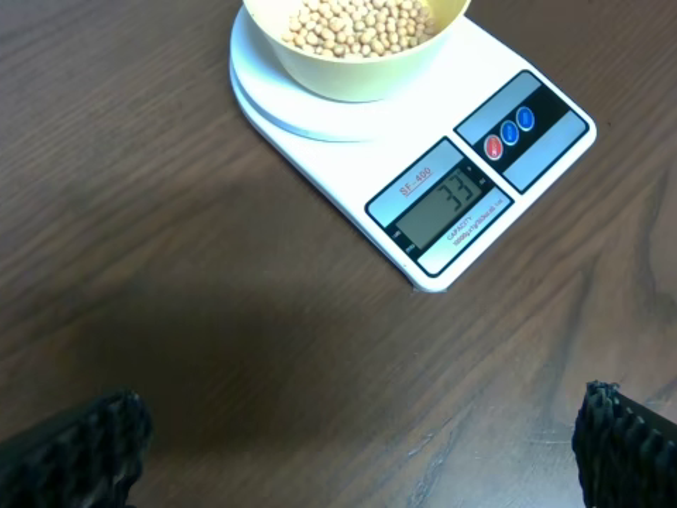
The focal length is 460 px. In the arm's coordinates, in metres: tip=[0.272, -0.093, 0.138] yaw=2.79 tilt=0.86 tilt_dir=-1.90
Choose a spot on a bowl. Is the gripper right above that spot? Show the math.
Bowl: pixel (364, 79)
Where the gripper would land: (372, 435)
Error right in the picture ~ -0.003 m
Error up in the picture ~ 0.163 m
Picture right, in the arm's axes = (cos(yaw), sin(yaw)) = (cos(2.79), sin(2.79)) = (-0.939, 0.344)
Picture up, in the arm's axes = (-sin(yaw), cos(yaw)) = (-0.344, -0.939)
Move = error right * picture right + error up * picture up = -0.003 * (-0.939, 0.344) + 0.163 * (-0.344, -0.939) = (-0.053, -0.154) m
New position = tip + move = (0.272, -0.093) + (-0.053, -0.154) = (0.219, -0.247) m
Length of the move = sqrt((-0.053)**2 + (-0.154)**2) = 0.163 m
Lined up (within 0.02 m)? 0.163 >= 0.02, so no
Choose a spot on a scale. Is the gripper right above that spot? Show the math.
Scale: pixel (433, 161)
Where the gripper would land: (372, 435)
Error right in the picture ~ 0.035 m
Error up in the picture ~ 0.145 m
Picture right, in the arm's axes = (cos(yaw), sin(yaw)) = (cos(2.79), sin(2.79)) = (-0.939, 0.344)
Picture up, in the arm's axes = (-sin(yaw), cos(yaw)) = (-0.344, -0.939)
Move = error right * picture right + error up * picture up = 0.035 * (-0.939, 0.344) + 0.145 * (-0.344, -0.939) = (-0.083, -0.124) m
New position = tip + move = (0.272, -0.093) + (-0.083, -0.124) = (0.189, -0.217) m
Length of the move = sqrt((-0.083)**2 + (-0.124)**2) = 0.149 m
Lined up (within 0.02 m)? 0.149 >= 0.02, so no
